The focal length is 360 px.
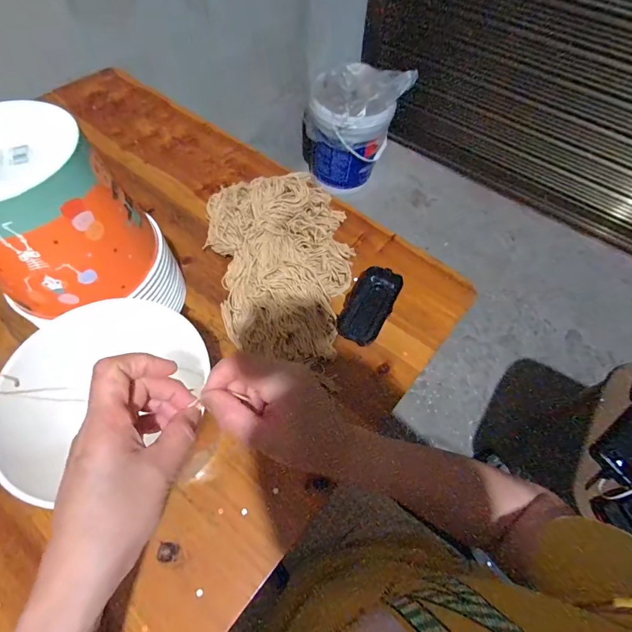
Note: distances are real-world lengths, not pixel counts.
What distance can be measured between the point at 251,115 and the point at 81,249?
1.212 m

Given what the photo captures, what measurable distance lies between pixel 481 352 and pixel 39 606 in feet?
4.009

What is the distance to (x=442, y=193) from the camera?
4.868 ft

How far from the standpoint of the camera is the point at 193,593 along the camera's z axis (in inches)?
13.00

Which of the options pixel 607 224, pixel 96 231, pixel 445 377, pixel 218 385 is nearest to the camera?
pixel 218 385

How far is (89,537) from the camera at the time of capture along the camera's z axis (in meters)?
0.184

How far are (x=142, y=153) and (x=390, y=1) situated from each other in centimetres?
117.1

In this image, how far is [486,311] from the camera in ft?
4.199

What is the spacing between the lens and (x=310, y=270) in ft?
1.501

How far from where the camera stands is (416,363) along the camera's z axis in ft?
1.432

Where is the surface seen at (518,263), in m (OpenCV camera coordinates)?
(0.744, -0.192, 1.319)

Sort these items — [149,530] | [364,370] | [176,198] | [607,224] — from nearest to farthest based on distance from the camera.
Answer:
[149,530] < [364,370] < [176,198] < [607,224]

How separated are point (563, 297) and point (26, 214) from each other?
4.656 ft

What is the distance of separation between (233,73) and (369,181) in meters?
0.632

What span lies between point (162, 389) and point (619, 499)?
755 mm

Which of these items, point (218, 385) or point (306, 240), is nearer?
point (218, 385)

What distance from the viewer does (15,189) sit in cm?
27.8

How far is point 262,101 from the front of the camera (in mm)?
1300

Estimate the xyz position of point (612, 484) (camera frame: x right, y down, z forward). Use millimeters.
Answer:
(526, 299, 638)

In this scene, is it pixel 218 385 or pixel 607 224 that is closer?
pixel 218 385

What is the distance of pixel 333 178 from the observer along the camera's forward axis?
1.469 m

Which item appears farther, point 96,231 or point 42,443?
point 96,231

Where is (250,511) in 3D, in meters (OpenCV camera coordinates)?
(-0.066, 0.198, 0.363)
